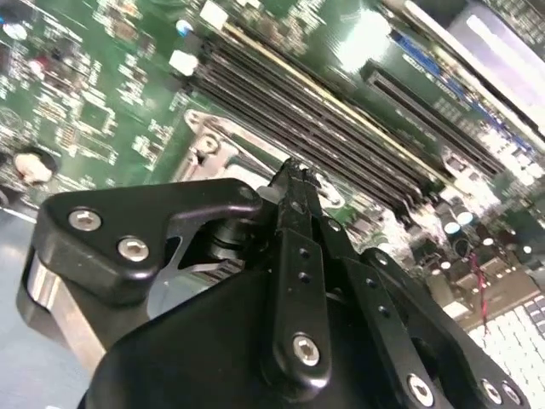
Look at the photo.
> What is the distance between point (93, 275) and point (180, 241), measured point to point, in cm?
2.9 centimetres.
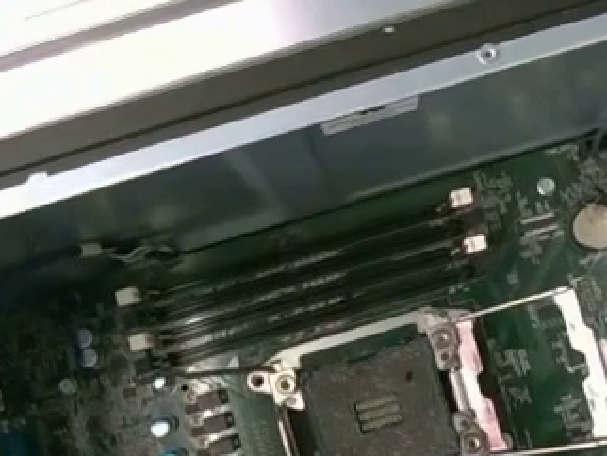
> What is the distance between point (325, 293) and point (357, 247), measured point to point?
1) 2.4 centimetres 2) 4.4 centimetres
1) 2.4 centimetres
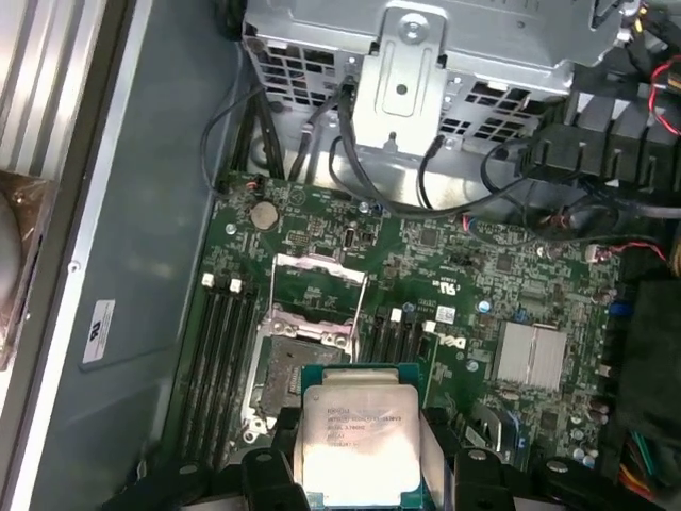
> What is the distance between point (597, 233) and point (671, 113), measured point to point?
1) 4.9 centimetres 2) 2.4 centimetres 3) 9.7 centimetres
3) 9.7 centimetres
